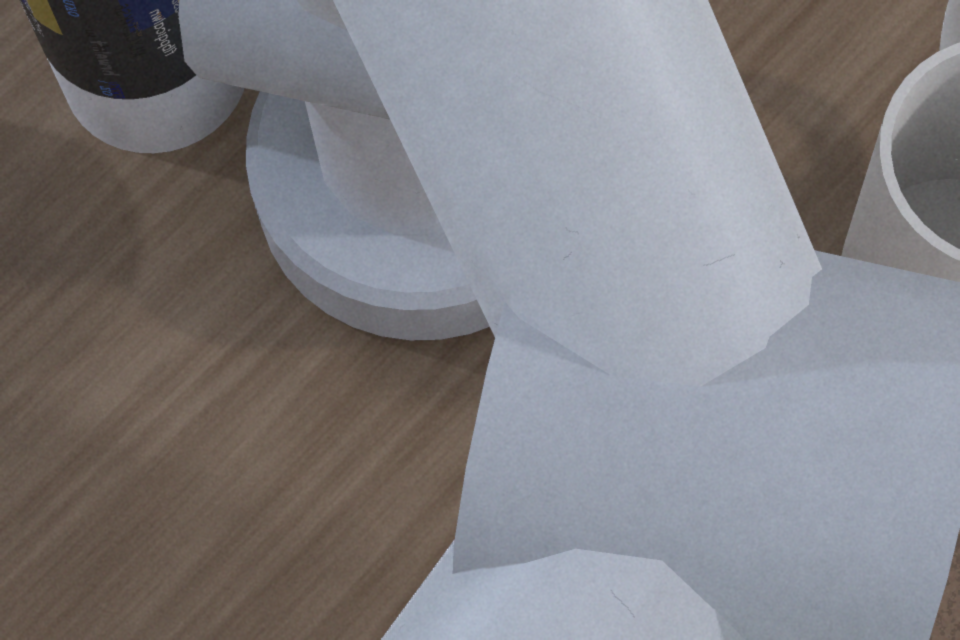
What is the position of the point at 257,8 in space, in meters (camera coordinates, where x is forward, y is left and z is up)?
(0.557, 0.053, 0.075)

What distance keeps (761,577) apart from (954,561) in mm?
281

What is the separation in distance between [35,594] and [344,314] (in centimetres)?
12.3

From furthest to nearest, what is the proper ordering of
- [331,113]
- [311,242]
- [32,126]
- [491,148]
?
[32,126] → [311,242] → [331,113] → [491,148]

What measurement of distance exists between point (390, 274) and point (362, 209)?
21 millimetres

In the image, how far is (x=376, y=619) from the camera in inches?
26.74

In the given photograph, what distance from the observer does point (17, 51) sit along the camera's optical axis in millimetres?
746

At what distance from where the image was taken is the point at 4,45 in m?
0.747

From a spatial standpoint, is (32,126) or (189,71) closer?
(189,71)

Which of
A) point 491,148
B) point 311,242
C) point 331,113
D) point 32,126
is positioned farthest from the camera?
point 32,126

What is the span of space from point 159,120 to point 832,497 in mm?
358

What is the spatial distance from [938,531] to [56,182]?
1.309 feet

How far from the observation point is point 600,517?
16.19 inches

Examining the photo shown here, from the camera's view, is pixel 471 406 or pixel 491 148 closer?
pixel 491 148

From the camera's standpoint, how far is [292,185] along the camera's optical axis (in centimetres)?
68.9

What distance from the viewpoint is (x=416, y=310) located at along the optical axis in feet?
2.228

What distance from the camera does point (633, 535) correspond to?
41.2cm

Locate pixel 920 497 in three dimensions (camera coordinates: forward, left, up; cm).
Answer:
(40.2, -7.6, -3.1)

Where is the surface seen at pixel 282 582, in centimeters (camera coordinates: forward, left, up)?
(68.4, 5.8, -7.7)

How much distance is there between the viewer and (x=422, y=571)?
0.684 metres

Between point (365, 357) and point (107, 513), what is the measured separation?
9.0cm

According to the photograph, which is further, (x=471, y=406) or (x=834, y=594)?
(x=471, y=406)

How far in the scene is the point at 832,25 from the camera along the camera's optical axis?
739mm
